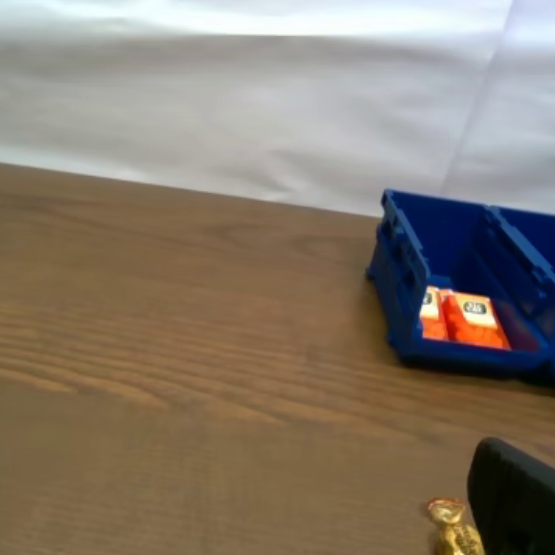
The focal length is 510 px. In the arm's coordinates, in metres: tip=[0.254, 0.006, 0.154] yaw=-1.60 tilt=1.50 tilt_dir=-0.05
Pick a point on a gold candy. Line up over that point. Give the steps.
Gold candy: at (451, 534)
Spot straight below the gripper: below the image
Gap right in the image ≈ 0.135 m
Gap up in the image ≈ 0.095 m
Image right, in the arm's axes = (cos(yaw), sin(yaw)) = (cos(-1.60), sin(-1.60)) = (-0.029, -1.000)
Image up, in the arm's axes = (-sin(yaw), cos(yaw)) = (1.000, -0.029)
Move = gap right · image right + gap up · image up = 0.135 · (-0.029, -1.000) + 0.095 · (1.000, -0.029) = (0.091, -0.138) m
New position = tip + move = (0.254, 0.006) + (0.091, -0.138) = (0.345, -0.132) m
Distance to move = √(0.091² + (-0.138)²) = 0.165 m
Lined up to begin with (within 0.02 m)? 0.165 ≥ 0.02, so no
